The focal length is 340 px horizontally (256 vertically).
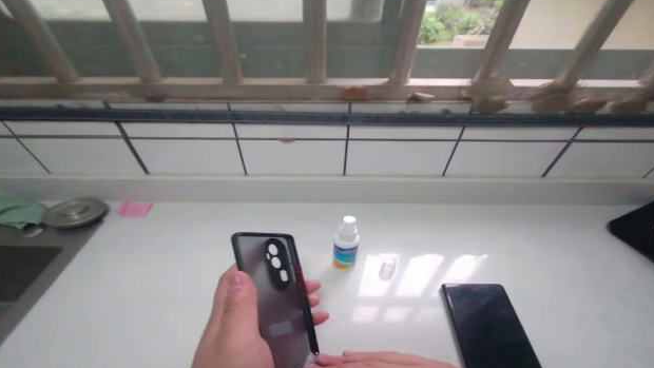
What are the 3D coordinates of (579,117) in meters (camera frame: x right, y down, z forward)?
(0.316, -0.106, 0.456)

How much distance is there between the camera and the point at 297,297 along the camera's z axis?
0.923 ft

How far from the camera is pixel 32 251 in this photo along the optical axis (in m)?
0.455

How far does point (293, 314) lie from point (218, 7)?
40.9 centimetres

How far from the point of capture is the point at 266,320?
0.781ft

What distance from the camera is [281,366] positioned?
223mm

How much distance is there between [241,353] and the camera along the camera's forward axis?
0.182m

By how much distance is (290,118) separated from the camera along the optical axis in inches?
17.83

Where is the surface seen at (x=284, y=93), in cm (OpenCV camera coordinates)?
(-5.2, -14.1, 44.2)

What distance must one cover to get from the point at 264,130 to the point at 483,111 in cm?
27.7

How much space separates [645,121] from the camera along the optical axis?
462 mm

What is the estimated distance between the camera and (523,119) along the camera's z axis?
457 millimetres

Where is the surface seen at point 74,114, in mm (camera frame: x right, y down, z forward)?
(-320, -113, 453)

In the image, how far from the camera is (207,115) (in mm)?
452
